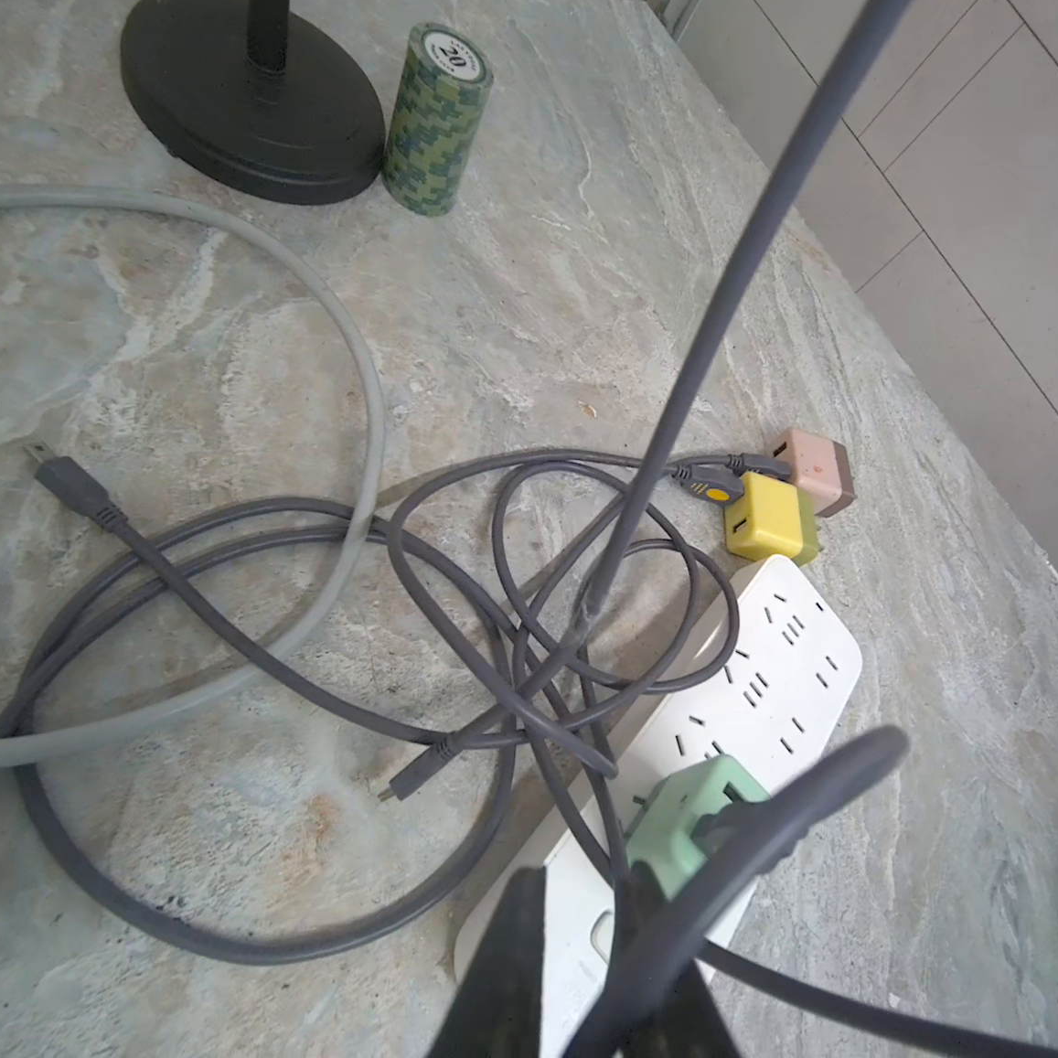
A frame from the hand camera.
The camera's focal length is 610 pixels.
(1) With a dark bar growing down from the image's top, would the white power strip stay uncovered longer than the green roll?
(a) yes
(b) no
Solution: (a) yes
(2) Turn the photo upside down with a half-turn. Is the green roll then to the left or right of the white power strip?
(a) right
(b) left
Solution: (a) right
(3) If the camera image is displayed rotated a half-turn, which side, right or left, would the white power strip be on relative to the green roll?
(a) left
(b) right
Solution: (a) left
